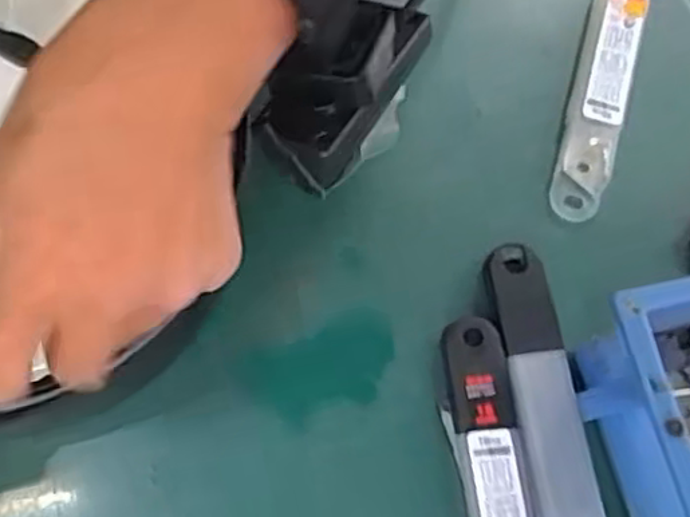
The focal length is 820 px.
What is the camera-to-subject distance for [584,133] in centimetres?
40.9

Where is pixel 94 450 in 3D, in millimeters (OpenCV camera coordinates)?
(-111, 86, 357)

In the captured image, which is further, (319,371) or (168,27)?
(319,371)

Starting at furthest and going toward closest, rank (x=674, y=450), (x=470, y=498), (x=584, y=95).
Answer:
(x=584, y=95) → (x=470, y=498) → (x=674, y=450)

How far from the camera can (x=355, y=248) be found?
0.39 m

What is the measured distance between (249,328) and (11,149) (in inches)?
6.75

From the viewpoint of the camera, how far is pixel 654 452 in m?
0.31

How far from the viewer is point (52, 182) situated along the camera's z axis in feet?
0.71

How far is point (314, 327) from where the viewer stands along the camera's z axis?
374mm

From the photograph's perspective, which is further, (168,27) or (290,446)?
(290,446)

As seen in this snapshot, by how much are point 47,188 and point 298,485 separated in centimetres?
18.9

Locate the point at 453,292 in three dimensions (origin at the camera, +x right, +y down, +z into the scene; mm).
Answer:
(48, 15, 382)

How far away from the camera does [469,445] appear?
35.5cm

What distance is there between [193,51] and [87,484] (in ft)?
0.71

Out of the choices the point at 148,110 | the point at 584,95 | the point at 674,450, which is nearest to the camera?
the point at 148,110

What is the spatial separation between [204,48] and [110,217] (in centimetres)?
5.3

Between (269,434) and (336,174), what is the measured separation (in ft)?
0.43

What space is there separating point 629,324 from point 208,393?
0.17 m

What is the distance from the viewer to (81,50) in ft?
0.70

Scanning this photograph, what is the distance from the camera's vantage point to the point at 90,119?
0.21 meters

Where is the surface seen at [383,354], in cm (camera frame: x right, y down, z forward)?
(1.7, 4.3, 37.3)

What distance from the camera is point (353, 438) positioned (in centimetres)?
36.1

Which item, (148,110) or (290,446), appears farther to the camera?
(290,446)
